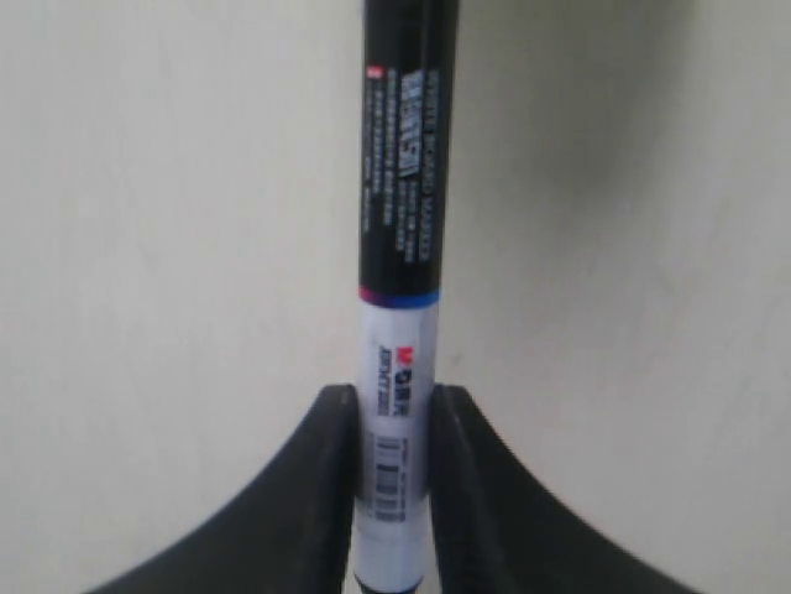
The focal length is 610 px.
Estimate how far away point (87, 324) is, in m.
0.191
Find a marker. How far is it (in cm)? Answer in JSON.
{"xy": [410, 34], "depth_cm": 8.5}
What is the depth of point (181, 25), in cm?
15.8
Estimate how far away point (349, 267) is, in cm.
15.8
